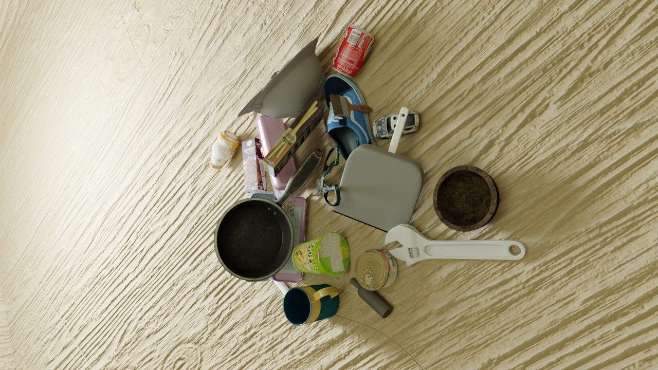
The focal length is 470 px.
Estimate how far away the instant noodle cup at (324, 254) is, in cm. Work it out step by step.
Edge pixels: (291, 256), (350, 256)
Actual size ~ 13.4 cm
Size in the image = 350 - 291 = 59 px
Distance from the camera = focal length * actual size / size in the image = 470 * 13.4 / 59 = 106.7 cm
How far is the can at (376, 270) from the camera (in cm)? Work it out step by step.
Edge pixels: (354, 270), (397, 270)
Actual size ~ 9.2 cm
Size in the image = 397 - 354 = 43 px
Distance from the camera = focal length * actual size / size in the image = 470 * 9.2 / 43 = 100.6 cm
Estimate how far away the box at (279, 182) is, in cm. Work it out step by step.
Edge pixels: (260, 115), (282, 194)
Actual size ~ 20.7 cm
Size in the image = sqrt((282 - 260)**2 + (194 - 115)**2) = 82 px
Distance from the camera = focal length * actual size / size in the image = 470 * 20.7 / 82 = 118.6 cm
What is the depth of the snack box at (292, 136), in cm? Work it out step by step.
Edge pixels: (322, 102), (269, 171)
Actual size ~ 19.9 cm
Size in the image = sqrt((322 - 269)**2 + (171 - 102)**2) = 87 px
Distance from the camera = focal length * actual size / size in the image = 470 * 19.9 / 87 = 107.5 cm
